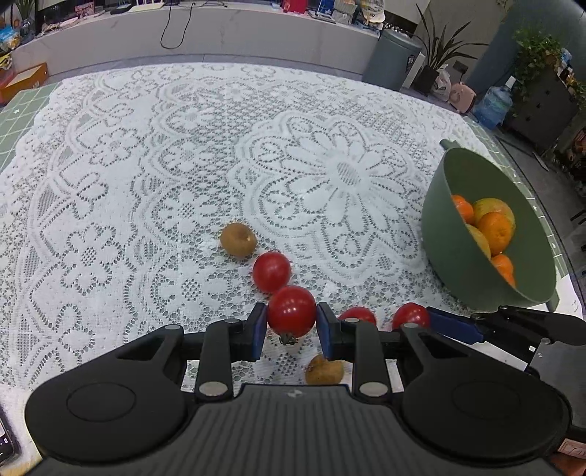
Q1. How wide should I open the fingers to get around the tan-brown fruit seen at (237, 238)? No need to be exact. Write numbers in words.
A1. Twenty-nine millimetres

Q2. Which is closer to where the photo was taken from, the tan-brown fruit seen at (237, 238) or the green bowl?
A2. The tan-brown fruit

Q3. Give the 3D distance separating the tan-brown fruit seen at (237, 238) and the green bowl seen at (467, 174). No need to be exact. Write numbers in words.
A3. Two hundred eighty-nine millimetres

